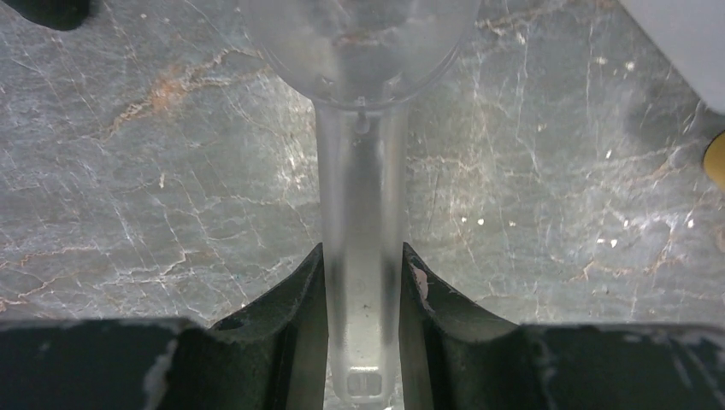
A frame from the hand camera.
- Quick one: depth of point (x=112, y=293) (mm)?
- about 183 millimeters
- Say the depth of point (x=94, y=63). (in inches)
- about 5.3 inches
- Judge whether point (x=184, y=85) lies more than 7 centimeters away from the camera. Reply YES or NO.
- YES
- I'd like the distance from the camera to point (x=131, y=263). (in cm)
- about 17.5 centimeters
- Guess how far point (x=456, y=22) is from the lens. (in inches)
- about 4.9 inches
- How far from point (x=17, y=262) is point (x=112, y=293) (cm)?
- about 4.5 centimeters
